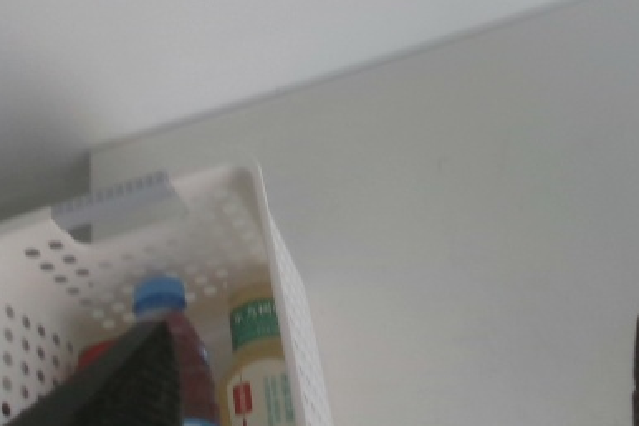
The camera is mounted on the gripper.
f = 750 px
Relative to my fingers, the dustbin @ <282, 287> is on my left.
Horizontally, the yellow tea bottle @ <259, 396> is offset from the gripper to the left.
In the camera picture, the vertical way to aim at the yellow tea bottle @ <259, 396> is down.
